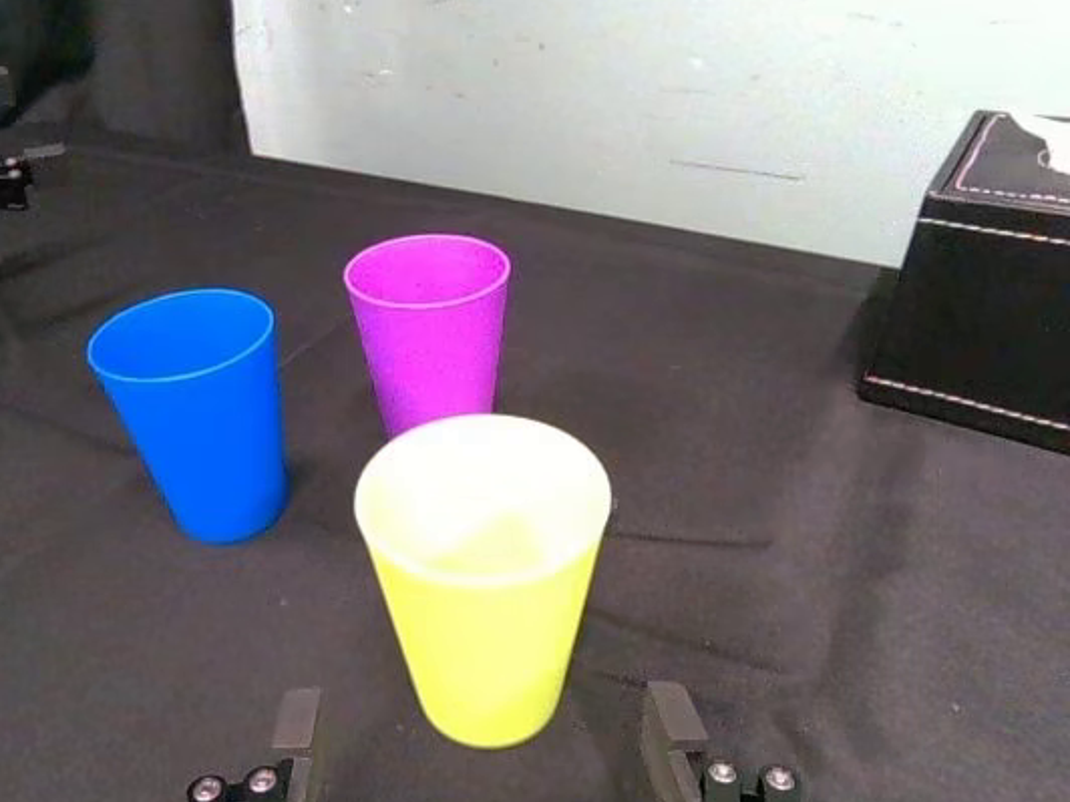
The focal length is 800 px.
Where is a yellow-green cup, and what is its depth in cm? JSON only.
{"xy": [481, 509], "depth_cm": 23.4}
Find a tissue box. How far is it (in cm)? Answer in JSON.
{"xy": [974, 342], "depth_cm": 31.7}
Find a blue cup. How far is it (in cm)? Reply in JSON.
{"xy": [192, 443], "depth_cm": 27.1}
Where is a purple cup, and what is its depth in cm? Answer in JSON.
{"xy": [447, 362], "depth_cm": 29.6}
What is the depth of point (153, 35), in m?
0.869
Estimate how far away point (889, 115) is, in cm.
63.3
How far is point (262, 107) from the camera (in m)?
1.026
